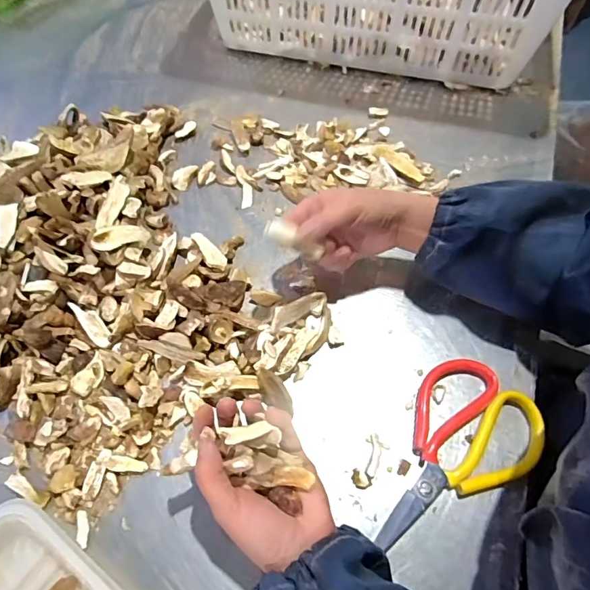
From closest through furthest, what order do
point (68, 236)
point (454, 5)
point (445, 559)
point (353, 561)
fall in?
point (353, 561) → point (445, 559) → point (68, 236) → point (454, 5)

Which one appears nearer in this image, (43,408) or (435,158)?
(43,408)

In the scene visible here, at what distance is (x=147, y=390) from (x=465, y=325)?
0.308 metres

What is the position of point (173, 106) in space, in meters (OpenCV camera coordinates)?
(-0.175, -0.268, 0.628)

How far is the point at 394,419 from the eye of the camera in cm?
39.4

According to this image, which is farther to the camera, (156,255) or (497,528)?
(156,255)

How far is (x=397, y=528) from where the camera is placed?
0.341 metres

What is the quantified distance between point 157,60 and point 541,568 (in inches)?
30.64

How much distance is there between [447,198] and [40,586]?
0.446 m

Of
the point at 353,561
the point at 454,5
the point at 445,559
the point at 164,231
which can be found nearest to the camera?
the point at 353,561

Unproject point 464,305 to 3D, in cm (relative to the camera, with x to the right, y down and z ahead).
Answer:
(16.6, 1.1, 46.1)

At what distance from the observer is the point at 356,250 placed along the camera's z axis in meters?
0.438

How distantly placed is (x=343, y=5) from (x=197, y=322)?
1.618 feet

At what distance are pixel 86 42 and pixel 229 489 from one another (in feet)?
2.518

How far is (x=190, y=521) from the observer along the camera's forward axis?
341 mm

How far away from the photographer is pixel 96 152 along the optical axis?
1.669 ft

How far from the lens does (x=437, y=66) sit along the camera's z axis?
649mm

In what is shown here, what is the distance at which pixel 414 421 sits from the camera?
392 mm

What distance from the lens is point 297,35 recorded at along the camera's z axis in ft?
2.200

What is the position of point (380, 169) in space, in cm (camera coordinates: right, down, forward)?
(9.9, -14.9, 54.6)

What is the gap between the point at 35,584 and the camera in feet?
1.007

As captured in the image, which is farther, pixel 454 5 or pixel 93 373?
pixel 454 5

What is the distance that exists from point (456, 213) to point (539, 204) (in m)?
0.067
